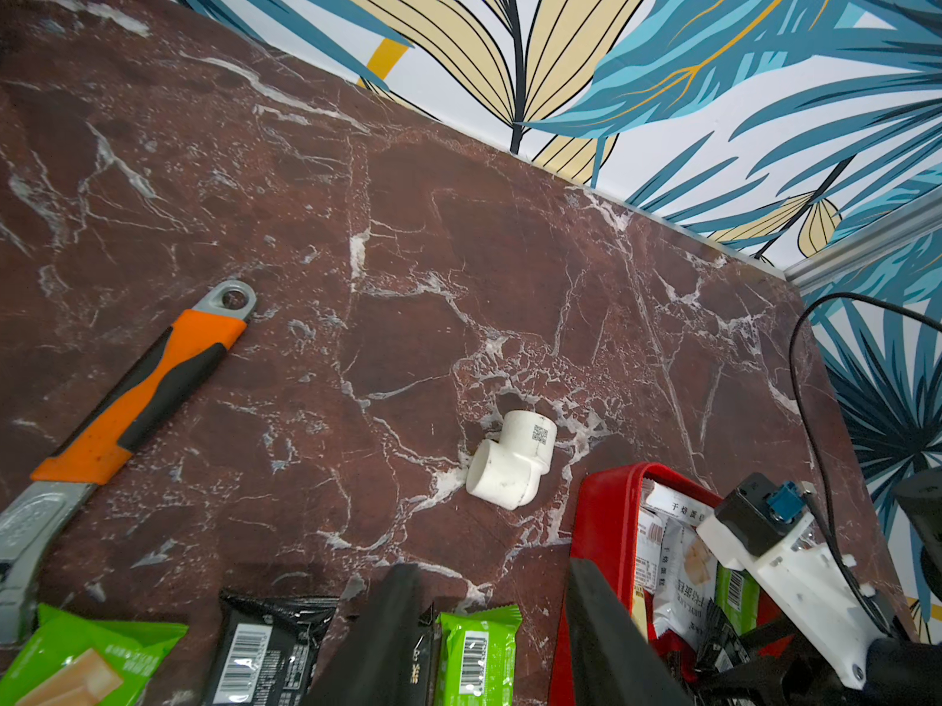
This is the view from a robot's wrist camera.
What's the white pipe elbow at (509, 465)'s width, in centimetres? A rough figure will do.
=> Approx. 5 centimetres
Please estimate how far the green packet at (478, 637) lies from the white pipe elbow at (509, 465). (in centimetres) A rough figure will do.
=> Approx. 9 centimetres
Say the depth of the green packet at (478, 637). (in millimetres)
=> Approx. 221 millimetres
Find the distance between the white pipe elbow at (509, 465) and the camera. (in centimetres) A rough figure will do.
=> Approx. 25 centimetres
